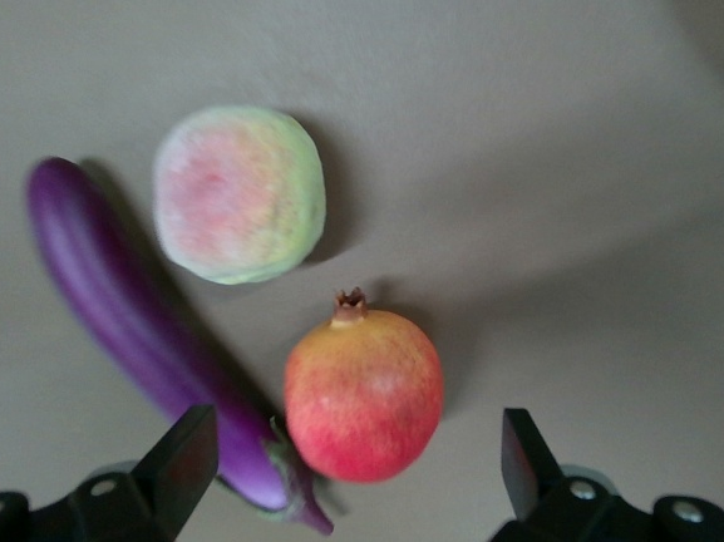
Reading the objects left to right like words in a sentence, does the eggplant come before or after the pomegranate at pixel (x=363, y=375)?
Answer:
before
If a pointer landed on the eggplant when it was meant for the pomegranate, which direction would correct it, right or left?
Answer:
right
